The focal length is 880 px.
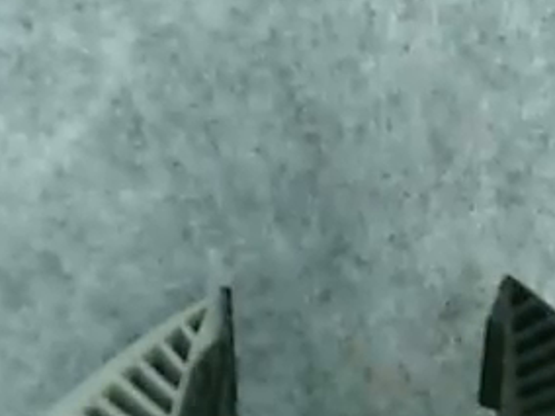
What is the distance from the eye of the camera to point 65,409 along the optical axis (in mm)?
97

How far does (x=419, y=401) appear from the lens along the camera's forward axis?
14.0 centimetres

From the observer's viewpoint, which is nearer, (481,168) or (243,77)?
(243,77)

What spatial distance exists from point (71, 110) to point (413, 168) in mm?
54

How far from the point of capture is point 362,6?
13.2cm

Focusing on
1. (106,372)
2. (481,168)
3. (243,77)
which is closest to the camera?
(106,372)

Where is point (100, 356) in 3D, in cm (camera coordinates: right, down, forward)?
(-2.3, 1.9, 11.5)

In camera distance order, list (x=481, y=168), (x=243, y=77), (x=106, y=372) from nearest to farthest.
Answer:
1. (x=106, y=372)
2. (x=243, y=77)
3. (x=481, y=168)

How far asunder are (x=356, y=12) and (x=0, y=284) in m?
0.06

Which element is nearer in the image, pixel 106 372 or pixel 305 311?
pixel 106 372

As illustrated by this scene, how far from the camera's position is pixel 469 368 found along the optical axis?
14.4 cm

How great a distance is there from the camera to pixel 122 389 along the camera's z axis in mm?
101

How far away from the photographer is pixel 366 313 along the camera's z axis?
0.440 feet

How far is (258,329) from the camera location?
0.412 feet

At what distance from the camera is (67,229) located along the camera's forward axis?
112 mm

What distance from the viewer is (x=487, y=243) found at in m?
0.14

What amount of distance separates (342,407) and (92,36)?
0.06m

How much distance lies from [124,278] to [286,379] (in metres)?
0.03

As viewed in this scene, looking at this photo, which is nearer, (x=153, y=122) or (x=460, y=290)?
(x=153, y=122)

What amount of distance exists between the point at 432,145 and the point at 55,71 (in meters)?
0.06

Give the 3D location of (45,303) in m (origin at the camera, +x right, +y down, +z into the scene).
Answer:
(-0.028, 0.012, 0.111)

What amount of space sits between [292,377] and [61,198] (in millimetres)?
42

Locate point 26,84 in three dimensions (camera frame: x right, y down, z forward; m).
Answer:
(-0.030, -0.015, 0.110)
